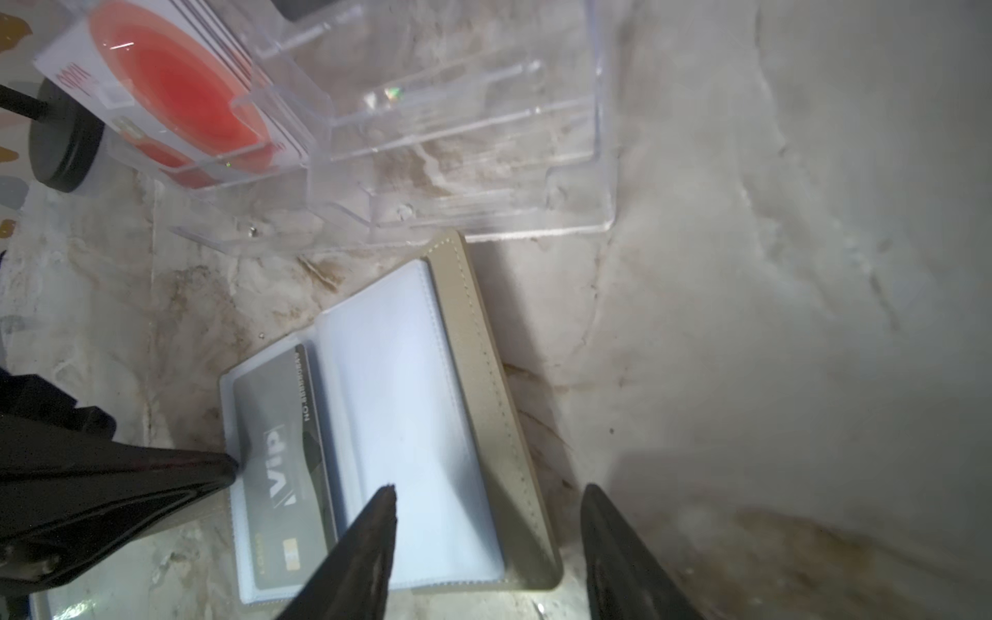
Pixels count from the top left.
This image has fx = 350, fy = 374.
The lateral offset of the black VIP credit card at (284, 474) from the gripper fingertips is 8.5 cm to the left.
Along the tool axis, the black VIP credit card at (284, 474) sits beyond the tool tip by 3.6 cm.
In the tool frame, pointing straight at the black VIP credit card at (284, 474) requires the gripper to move down.
